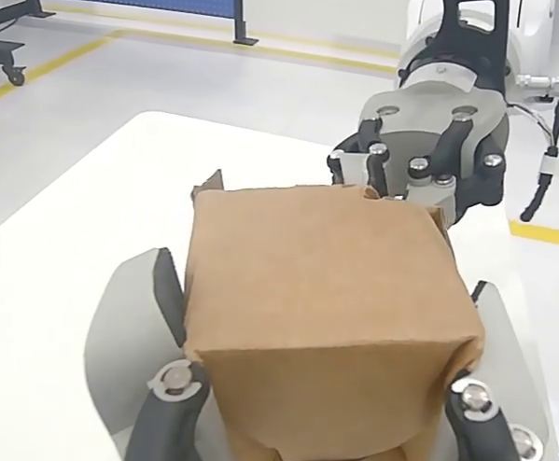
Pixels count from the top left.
[request] Please determine how far apart pixel (529, 404) and pixel (166, 80) are. In millimeters, please.
[reply] Somewhere around 2725 mm.
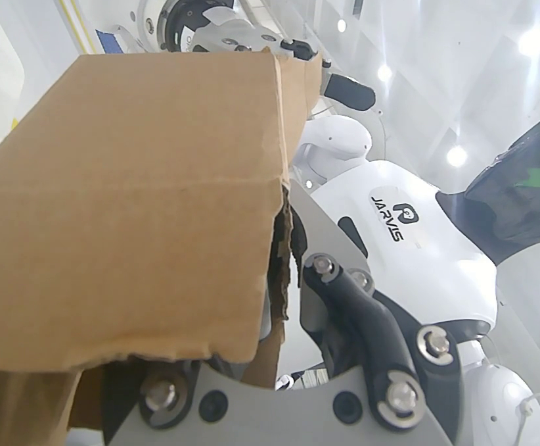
[request] Please determine how far apart pixel (431, 4) and pixel (475, 124) are. In millimeters, please.
[reply] Somewhere around 1630 mm.
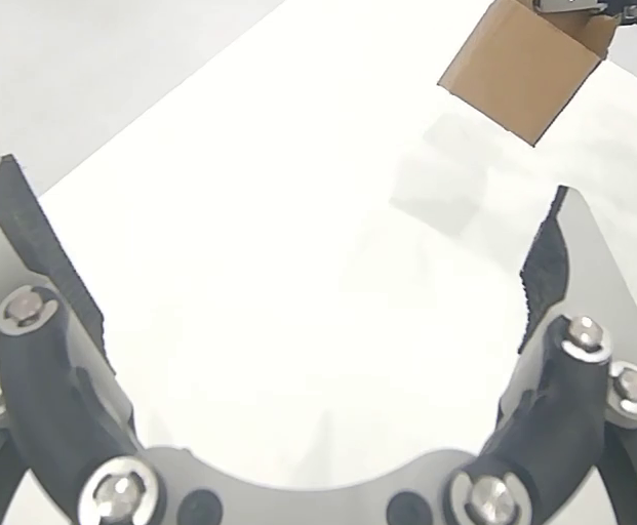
[request] Please determine how far apart pixel (506, 329) and pixel (324, 371) are. In millimeters, please.
[reply] Somewhere around 187 mm.
